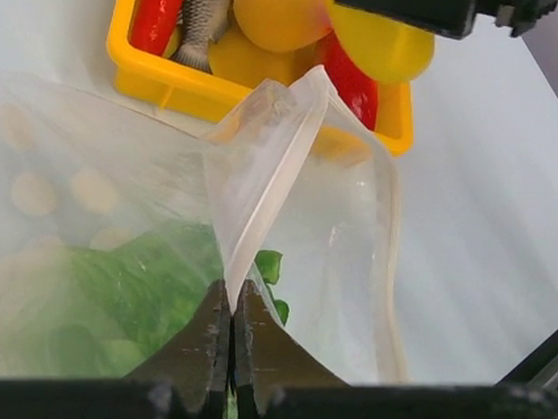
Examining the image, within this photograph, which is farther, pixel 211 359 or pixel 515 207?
pixel 515 207

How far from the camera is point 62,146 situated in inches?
13.75

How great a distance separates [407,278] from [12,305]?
1.043ft

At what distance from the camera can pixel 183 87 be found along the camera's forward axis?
1.207 ft

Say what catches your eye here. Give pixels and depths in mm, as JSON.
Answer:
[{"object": "yellow tray", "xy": [123, 57], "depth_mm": 346}, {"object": "zip-top bag", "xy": [76, 215], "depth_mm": 340}]

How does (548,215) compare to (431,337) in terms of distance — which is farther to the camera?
(548,215)

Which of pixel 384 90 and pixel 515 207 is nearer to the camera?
pixel 384 90

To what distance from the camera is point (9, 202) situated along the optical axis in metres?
0.321

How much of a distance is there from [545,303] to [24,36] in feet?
1.761

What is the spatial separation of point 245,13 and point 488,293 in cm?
34.0

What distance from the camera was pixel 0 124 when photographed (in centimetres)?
33.4

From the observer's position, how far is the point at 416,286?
1.516ft

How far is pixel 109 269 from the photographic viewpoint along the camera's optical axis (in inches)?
13.14

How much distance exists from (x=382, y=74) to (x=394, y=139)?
0.137 meters

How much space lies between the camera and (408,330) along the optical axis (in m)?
0.442

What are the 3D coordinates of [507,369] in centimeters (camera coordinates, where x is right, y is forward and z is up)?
(20.9, 48.3, -14.7)

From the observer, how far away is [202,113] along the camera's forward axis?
1.336ft

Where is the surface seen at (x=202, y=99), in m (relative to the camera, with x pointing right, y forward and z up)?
(-0.060, 0.390, 0.084)
